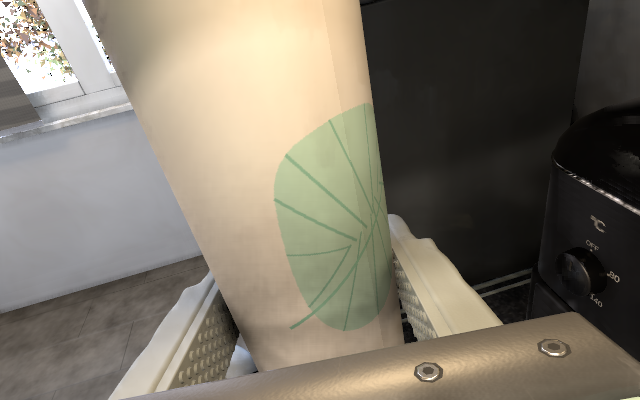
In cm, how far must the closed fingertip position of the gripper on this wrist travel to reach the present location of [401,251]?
5.7

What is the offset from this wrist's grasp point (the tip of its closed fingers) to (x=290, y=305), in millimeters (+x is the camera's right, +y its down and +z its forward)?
(-5, 4, -74)

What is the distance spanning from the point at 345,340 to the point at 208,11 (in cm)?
9.9

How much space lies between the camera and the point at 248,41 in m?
0.073

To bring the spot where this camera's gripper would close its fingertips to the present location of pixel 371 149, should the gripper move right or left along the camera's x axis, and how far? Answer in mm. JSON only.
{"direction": "right", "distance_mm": 17}

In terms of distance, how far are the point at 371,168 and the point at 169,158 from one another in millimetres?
53

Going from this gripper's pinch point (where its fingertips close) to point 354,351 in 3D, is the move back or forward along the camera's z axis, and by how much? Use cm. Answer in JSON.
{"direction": "back", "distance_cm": 5.8}

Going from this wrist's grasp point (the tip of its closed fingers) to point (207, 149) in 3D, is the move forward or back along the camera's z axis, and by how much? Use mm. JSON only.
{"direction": "back", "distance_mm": 99}

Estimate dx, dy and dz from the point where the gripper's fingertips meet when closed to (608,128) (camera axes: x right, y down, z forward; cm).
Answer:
(23.1, -8.3, 11.8)

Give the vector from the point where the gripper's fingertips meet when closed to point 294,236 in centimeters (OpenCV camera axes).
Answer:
(-0.3, -1.7, -8.7)

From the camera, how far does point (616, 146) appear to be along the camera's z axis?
290 millimetres

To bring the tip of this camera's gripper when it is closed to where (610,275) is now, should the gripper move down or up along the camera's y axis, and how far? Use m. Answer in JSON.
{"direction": "down", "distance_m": 0.036}

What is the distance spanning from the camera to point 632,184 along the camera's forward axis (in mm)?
274

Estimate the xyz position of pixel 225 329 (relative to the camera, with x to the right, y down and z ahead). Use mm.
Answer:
(-34, 46, 137)

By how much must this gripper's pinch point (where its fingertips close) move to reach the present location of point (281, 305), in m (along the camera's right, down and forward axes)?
(-0.008, 0.004, -0.074)

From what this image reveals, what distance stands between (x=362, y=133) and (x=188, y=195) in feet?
0.156

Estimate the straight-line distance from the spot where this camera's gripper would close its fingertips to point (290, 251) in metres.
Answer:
0.086

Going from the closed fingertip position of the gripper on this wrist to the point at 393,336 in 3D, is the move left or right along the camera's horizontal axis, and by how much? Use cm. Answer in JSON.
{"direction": "right", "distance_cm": 3.1}

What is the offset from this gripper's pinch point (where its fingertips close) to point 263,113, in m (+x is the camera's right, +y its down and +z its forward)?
(-0.009, -0.044, -0.104)

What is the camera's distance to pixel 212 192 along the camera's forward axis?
9.2 cm
